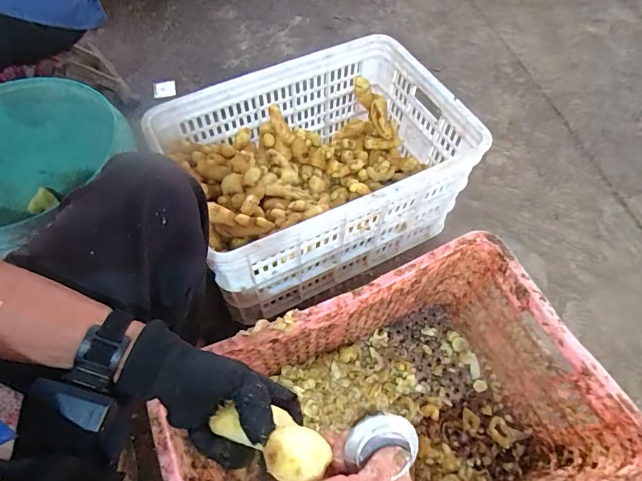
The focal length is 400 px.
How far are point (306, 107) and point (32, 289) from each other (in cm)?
66.4

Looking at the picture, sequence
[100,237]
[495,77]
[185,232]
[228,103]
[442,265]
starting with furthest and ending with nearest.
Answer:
[495,77] > [228,103] > [442,265] > [185,232] > [100,237]

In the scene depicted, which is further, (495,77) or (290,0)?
(290,0)

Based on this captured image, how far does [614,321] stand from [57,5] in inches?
49.79

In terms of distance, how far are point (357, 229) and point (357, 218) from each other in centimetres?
4.9

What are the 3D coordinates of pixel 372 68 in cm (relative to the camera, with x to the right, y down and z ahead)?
(11.2, -37.3, 87.8)

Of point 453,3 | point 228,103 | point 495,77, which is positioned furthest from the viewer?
point 453,3

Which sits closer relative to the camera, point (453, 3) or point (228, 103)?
point (228, 103)

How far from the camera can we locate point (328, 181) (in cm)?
86.7

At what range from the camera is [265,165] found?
813 millimetres

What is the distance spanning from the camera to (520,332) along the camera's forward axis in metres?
0.603

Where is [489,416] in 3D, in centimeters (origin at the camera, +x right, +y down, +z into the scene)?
(29.7, 31.1, 71.5)

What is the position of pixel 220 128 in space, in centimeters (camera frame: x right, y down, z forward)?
(-20.2, -22.6, 81.2)

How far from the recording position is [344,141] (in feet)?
3.080

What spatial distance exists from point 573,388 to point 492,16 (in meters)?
1.240

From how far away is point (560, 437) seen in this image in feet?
2.024

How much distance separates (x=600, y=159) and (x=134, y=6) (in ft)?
4.863

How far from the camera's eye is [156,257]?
45.6 cm

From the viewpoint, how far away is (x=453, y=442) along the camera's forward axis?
2.273 ft

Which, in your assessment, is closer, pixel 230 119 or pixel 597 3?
pixel 230 119

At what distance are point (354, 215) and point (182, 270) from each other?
0.289 m

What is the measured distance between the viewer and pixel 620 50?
48.30 inches

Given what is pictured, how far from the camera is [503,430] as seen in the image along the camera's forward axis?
27.19 inches
